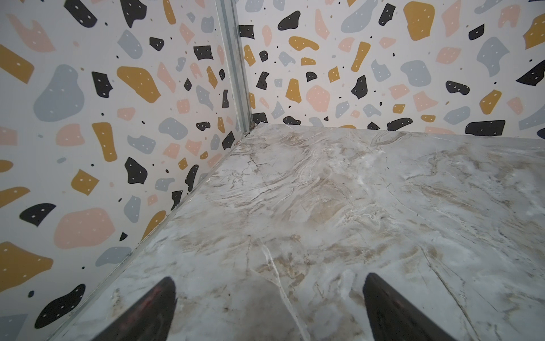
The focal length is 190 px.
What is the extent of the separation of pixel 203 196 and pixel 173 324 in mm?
175

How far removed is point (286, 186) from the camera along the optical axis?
1.048 feet

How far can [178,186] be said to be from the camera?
1.266 ft

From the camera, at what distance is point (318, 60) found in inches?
16.64

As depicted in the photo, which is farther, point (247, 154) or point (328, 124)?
point (328, 124)

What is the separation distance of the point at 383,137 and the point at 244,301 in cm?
39.1

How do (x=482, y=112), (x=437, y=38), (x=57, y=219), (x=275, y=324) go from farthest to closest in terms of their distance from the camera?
(x=482, y=112), (x=437, y=38), (x=57, y=219), (x=275, y=324)

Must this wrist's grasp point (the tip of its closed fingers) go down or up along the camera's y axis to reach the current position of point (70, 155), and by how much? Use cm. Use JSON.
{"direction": "up", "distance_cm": 7.9}

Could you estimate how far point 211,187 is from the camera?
0.339 m

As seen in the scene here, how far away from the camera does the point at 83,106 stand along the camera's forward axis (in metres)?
0.239

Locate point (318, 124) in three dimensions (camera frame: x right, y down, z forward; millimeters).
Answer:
(128, -133, 501)

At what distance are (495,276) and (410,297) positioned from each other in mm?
89

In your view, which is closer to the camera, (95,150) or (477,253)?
(477,253)

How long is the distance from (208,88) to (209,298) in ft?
1.260

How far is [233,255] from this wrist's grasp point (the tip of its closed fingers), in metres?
0.151

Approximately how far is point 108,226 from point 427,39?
0.600 m

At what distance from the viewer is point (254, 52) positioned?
0.461 metres

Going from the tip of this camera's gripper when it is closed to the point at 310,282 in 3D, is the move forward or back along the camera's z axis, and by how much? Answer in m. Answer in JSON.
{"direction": "forward", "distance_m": 0.106}

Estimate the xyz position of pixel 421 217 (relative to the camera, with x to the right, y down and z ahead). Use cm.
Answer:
(19.5, 4.6, 24.6)

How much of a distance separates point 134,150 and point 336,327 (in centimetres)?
34.1

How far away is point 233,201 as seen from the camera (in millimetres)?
307

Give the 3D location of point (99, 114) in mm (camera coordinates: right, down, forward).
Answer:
(-225, -80, 255)

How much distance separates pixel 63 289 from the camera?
9.31 inches

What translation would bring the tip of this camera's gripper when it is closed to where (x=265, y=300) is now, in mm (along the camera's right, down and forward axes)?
(-3, 63, 98)

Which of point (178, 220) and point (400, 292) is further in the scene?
point (178, 220)

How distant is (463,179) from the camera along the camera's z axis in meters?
0.289

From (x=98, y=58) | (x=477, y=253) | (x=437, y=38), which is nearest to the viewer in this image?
(x=477, y=253)
